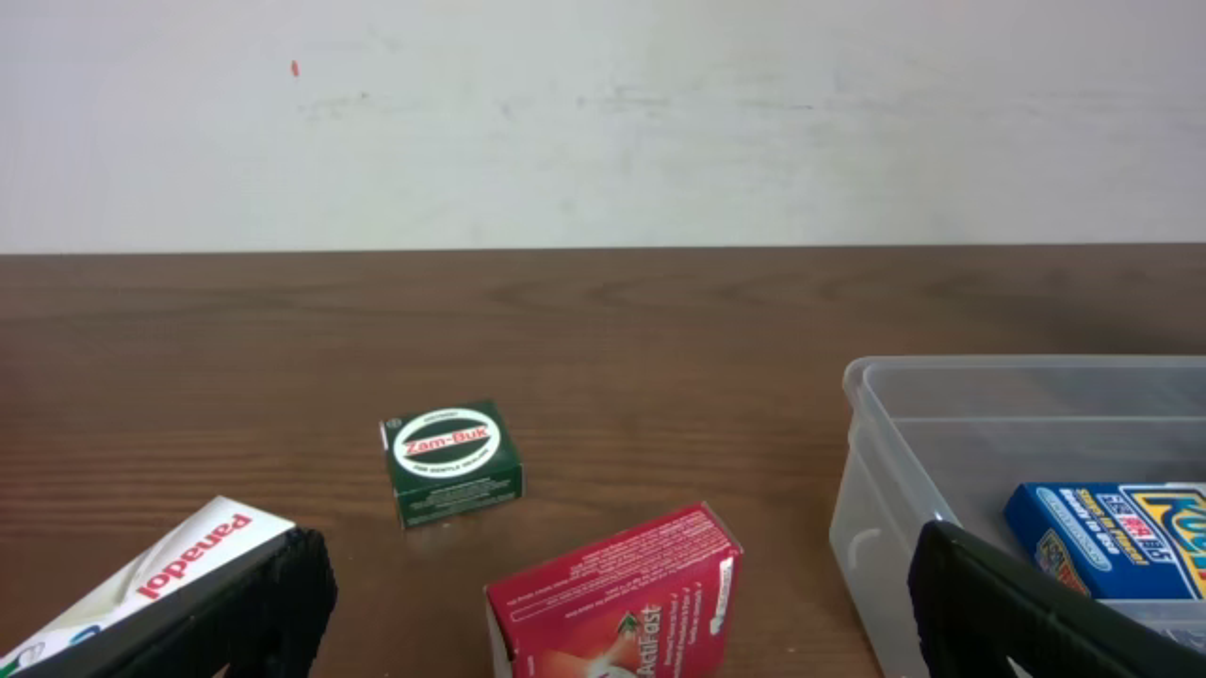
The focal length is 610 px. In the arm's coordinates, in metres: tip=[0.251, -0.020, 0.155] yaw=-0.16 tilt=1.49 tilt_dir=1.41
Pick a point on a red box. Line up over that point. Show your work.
Red box: at (613, 594)
Going straight down, the gripper lands: below the picture
Error right in the picture ≈ 0.007 m
Error up in the picture ≈ 0.064 m
Picture right, in the arm's axes = (cos(yaw), sin(yaw)) = (cos(-0.16), sin(-0.16)) = (0.987, -0.159)
Picture up, in the arm's axes = (-sin(yaw), cos(yaw)) = (0.159, 0.987)
Move = error right × picture right + error up × picture up = 0.007 × (0.987, -0.159) + 0.064 × (0.159, 0.987) = (0.017, 0.062) m
Goal = tip + move = (0.251, -0.020) + (0.017, 0.062) = (0.268, 0.042) m
Distance to move = √(0.017² + 0.062²) = 0.064 m
Already lined up (within 0.02 m)? 0.064 ≥ 0.02, so no
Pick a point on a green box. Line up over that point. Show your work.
Green box: at (449, 464)
Going straight down, the gripper lands: below the picture
Error right in the picture ≈ -0.074 m
Error up in the picture ≈ 0.171 m
Picture right, in the arm's axes = (cos(yaw), sin(yaw)) = (cos(-0.16), sin(-0.16)) = (0.987, -0.159)
Picture up, in the arm's axes = (-sin(yaw), cos(yaw)) = (0.159, 0.987)
Move = error right × picture right + error up × picture up = -0.074 × (0.987, -0.159) + 0.171 × (0.159, 0.987) = (-0.046, 0.181) m
Goal = tip + move = (0.251, -0.020) + (-0.046, 0.181) = (0.205, 0.161) m
Distance to move = √((-0.046)² + 0.181²) = 0.187 m
Already lined up (within 0.02 m)? 0.187 ≥ 0.02, so no
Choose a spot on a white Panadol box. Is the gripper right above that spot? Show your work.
White Panadol box: at (162, 564)
Going straight down, the gripper lands: below the picture
Error right in the picture ≈ -0.181 m
Error up in the picture ≈ 0.106 m
Picture right, in the arm's axes = (cos(yaw), sin(yaw)) = (cos(-0.16), sin(-0.16)) = (0.987, -0.159)
Picture up, in the arm's axes = (-sin(yaw), cos(yaw)) = (0.159, 0.987)
Move = error right × picture right + error up × picture up = -0.181 × (0.987, -0.159) + 0.106 × (0.159, 0.987) = (-0.162, 0.133) m
Goal = tip + move = (0.251, -0.020) + (-0.162, 0.133) = (0.089, 0.113) m
Distance to move = √((-0.162)² + 0.133²) = 0.210 m
Lined up (within 0.02 m)? 0.210 ≥ 0.02, so no
